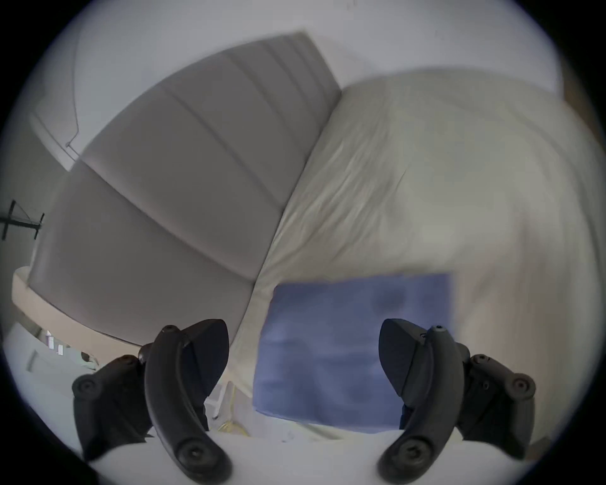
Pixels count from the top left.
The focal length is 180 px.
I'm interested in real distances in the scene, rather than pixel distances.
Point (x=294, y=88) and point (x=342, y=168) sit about 0.259 m from each other.
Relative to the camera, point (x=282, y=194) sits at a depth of 0.361 m.
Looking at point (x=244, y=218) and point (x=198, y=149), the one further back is point (x=244, y=218).
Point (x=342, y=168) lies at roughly 0.350 m from the camera.
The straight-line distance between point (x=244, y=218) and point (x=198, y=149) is 0.136 m.
